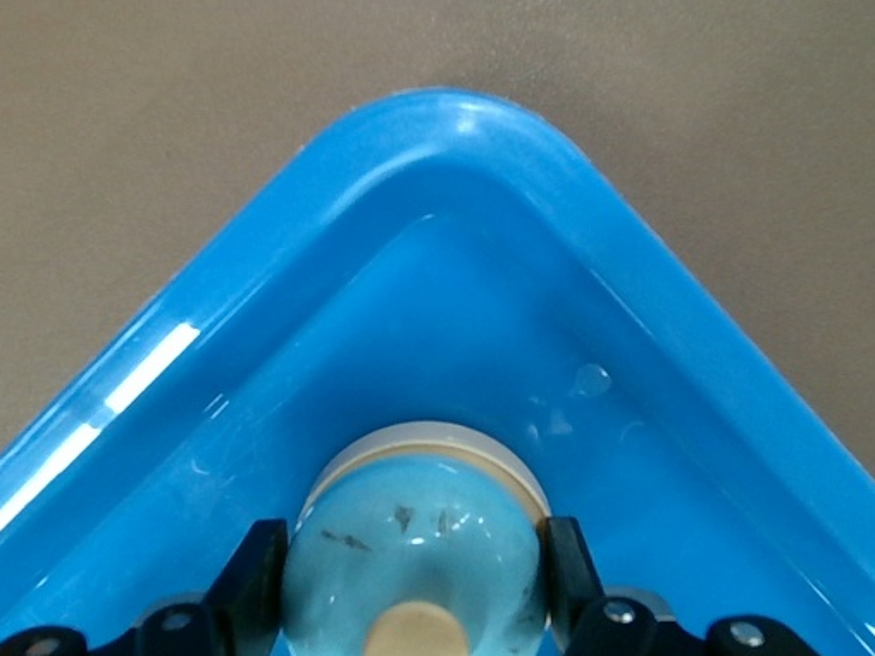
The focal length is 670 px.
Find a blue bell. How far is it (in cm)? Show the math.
Pixel: (414, 570)
Opposite edges: (285, 568), (543, 568)
Apparent span = 543 - 285 = 258 px
True span ~ 5.3 cm
Depth = focal length * true span / apparent span = 670 * 5.3 / 258 = 13.8 cm
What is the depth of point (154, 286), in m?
0.163
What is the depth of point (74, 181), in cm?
16.0
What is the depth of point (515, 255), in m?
0.156
